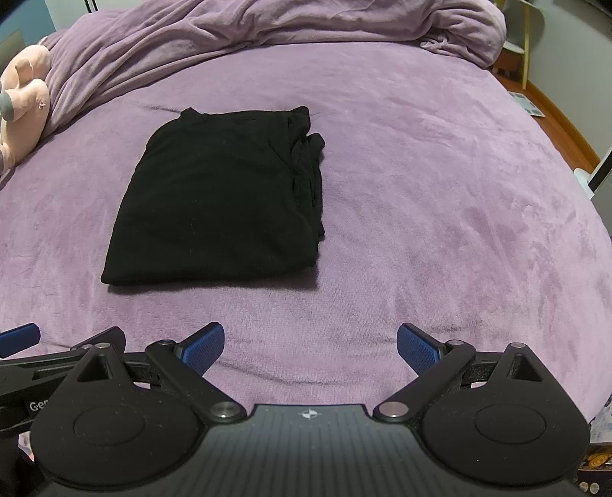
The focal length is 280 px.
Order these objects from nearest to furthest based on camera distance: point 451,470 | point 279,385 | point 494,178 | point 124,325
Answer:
1. point 451,470
2. point 279,385
3. point 124,325
4. point 494,178

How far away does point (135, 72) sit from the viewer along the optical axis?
50.6 cm

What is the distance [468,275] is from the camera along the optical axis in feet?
0.76

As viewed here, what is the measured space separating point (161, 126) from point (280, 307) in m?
0.33

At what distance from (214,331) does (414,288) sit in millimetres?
178

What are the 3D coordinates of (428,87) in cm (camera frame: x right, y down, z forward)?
(20.8, -29.8, 40.2)

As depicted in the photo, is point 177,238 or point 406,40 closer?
point 177,238

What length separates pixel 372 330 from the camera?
22.3 cm

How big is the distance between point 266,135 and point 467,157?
0.25 meters

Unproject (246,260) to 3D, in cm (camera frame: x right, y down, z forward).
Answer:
(-5.2, 0.1, 23.6)

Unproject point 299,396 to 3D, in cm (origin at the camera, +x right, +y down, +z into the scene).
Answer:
(-0.7, 10.9, 20.6)

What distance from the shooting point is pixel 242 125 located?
0.32 m

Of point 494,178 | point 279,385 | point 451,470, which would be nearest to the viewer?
point 451,470

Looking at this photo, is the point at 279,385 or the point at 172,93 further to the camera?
the point at 172,93

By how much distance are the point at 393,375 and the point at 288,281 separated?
120 mm

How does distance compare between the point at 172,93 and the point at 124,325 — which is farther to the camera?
the point at 172,93

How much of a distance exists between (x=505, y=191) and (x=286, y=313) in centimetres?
28.0

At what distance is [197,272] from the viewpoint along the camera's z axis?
241 mm

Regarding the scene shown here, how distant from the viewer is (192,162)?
28.6cm

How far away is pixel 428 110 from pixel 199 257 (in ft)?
1.24

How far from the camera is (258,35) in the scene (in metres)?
0.53

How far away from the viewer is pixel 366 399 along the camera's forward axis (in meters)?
0.20

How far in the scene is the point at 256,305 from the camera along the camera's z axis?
9.52 inches
